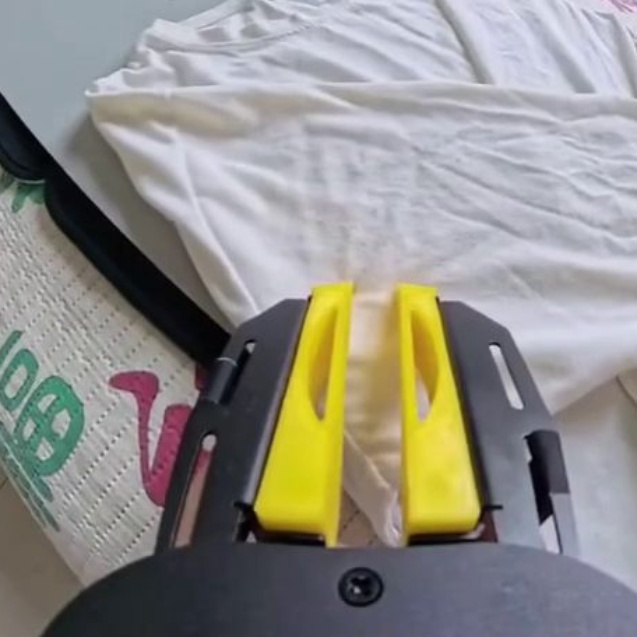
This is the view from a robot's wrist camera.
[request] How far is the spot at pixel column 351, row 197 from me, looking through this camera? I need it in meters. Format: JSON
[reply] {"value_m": 0.207}
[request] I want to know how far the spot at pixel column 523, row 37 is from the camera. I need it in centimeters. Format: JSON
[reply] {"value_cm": 26.2}
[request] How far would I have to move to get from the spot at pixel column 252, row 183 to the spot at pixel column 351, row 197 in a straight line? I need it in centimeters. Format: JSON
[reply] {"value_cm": 5.7}
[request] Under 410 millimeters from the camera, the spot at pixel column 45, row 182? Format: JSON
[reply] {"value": true}
